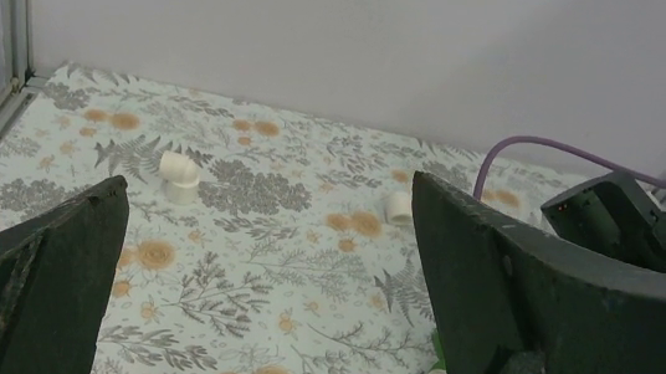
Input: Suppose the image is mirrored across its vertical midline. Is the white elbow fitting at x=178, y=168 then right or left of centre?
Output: Right
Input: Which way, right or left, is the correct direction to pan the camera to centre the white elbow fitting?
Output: Left
